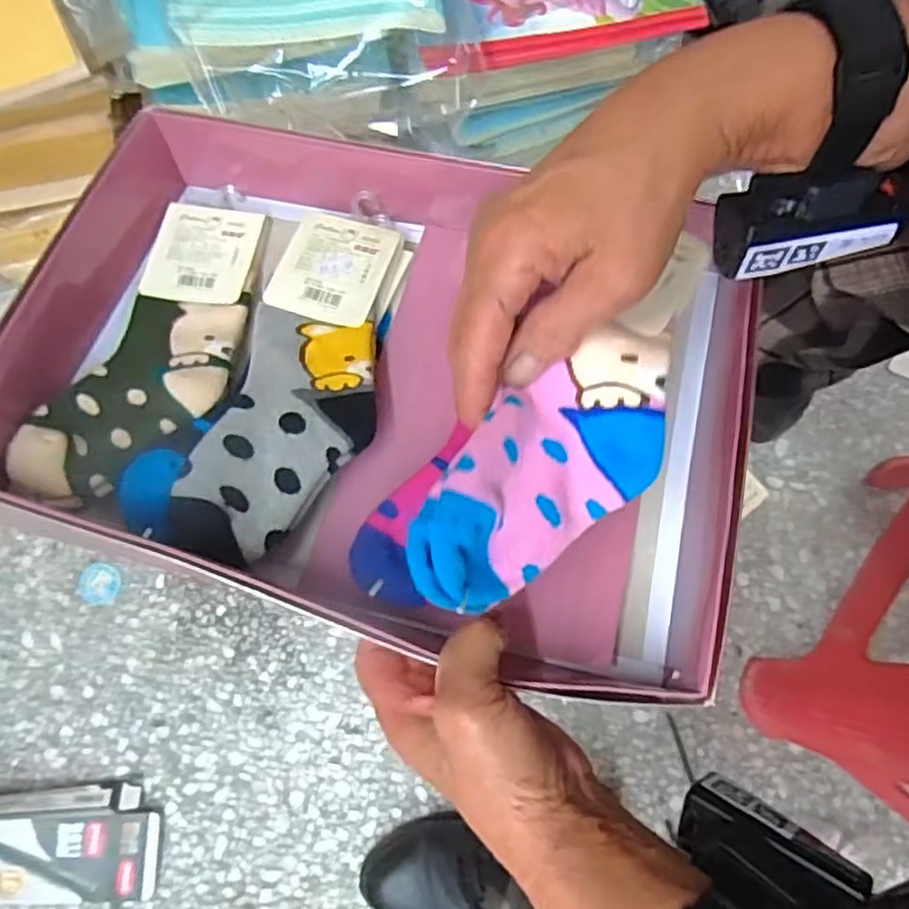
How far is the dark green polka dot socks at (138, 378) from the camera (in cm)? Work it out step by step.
Endpoints: (259, 213), (57, 507)
Actual size ≈ 20.1 cm
Apparent size = sqrt((259 - 57)^2 + (507 - 213)^2) = 357 px
Focal length ≈ 700 px
Depth = focal length * actual size / apparent size = 700 * 20.1 / 357 = 39.4 cm
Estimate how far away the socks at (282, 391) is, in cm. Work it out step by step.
Endpoints: (385, 226), (229, 565)
Actual size ≈ 20.1 cm
Apparent size = sqrt((385 - 229)^2 + (565 - 226)^2) = 373 px
Depth = focal length * actual size / apparent size = 700 * 20.1 / 373 = 37.7 cm
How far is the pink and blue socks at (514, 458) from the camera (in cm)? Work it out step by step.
Endpoints: (355, 583), (669, 334)
Actual size ≈ 15.6 cm
Apparent size = sqrt((669 - 355)^2 + (583 - 334)^2) = 401 px
Depth = focal length * actual size / apparent size = 700 * 15.6 / 401 = 27.2 cm
